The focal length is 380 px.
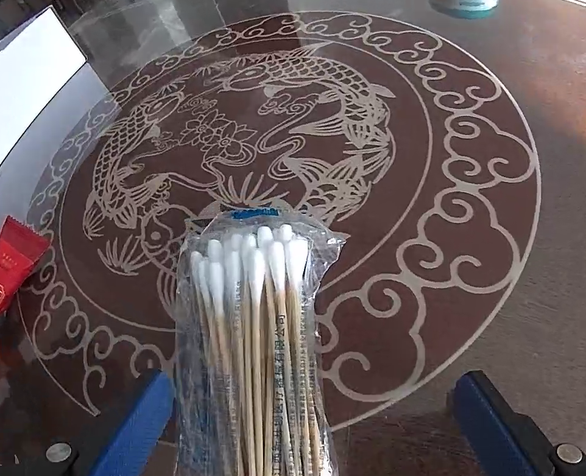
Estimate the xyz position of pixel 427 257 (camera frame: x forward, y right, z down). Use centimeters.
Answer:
(15.2, 5.7, 0.8)

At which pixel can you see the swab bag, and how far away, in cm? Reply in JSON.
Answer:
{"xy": [262, 388], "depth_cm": 12.5}

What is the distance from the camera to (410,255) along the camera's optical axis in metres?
0.15

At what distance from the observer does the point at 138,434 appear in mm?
85

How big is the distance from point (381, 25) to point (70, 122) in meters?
0.31

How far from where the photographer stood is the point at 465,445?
11.0cm

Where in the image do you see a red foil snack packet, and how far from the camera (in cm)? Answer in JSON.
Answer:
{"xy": [3, 279], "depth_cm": 20.1}

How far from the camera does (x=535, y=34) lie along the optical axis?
21.8 centimetres

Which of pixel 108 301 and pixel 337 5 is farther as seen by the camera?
pixel 337 5

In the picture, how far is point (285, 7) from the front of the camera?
1.062 ft

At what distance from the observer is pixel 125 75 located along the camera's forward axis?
34.3cm

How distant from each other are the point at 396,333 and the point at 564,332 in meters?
0.07

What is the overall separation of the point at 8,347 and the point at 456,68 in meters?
0.36

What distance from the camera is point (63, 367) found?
0.17m

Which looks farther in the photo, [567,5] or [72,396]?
[567,5]

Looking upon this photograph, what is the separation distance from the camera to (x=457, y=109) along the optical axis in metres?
0.19

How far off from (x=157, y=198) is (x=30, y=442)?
0.17 metres

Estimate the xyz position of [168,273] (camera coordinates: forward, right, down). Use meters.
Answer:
(0.186, -0.064, 0.018)

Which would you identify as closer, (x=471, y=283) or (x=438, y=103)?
(x=471, y=283)
